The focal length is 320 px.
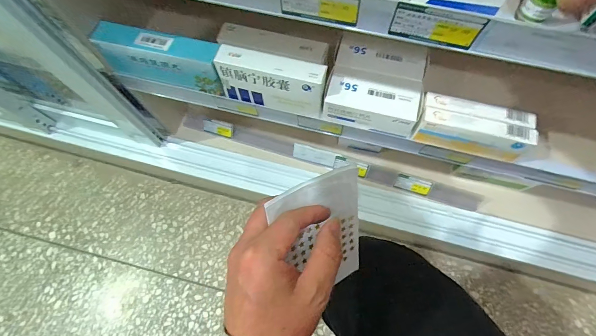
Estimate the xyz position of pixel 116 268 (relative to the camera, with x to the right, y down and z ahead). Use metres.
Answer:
(-0.420, 0.232, 0.743)

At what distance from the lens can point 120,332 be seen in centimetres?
68.7

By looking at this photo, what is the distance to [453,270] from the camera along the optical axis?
70.9cm

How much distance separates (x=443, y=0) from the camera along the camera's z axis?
243 mm

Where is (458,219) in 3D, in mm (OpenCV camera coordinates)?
(311, 100, 623)

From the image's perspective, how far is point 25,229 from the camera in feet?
2.626

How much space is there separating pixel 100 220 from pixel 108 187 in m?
0.086

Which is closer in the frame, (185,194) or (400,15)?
(400,15)

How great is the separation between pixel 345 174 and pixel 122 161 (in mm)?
704

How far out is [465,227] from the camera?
617 millimetres

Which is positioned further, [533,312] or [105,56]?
[533,312]

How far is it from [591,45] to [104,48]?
54.4 centimetres

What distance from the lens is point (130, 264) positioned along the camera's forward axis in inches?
29.15

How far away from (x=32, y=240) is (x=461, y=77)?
1.007 m

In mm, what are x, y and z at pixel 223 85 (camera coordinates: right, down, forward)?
(-107, -119, 462)

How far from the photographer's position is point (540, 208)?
0.630 meters

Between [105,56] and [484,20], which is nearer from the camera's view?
[484,20]

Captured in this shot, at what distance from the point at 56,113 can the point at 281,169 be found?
21.43 inches

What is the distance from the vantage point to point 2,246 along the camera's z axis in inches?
31.13

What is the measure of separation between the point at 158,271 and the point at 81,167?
37.5 cm

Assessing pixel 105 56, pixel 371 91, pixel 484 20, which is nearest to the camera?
pixel 484 20

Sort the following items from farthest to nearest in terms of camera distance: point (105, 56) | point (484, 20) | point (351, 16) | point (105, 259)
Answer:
point (105, 259), point (105, 56), point (351, 16), point (484, 20)

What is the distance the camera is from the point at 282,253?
234mm
